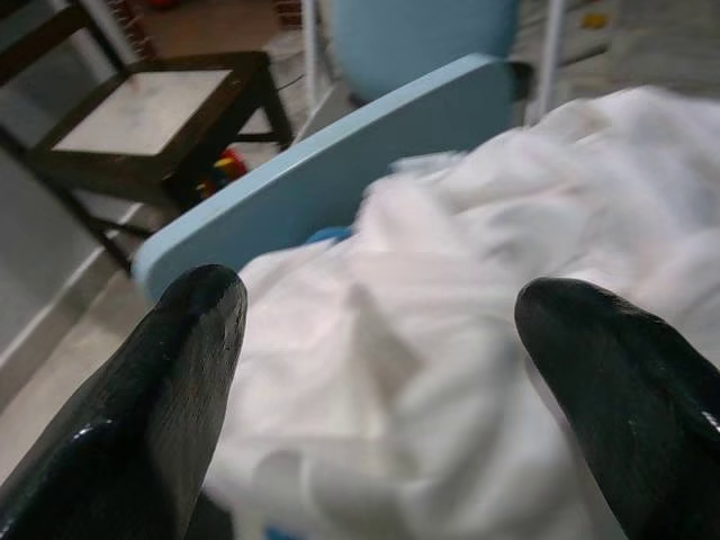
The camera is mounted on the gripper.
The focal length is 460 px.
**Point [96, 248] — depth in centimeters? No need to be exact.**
115 cm

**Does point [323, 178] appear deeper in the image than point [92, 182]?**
no

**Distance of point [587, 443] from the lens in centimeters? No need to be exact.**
8 cm

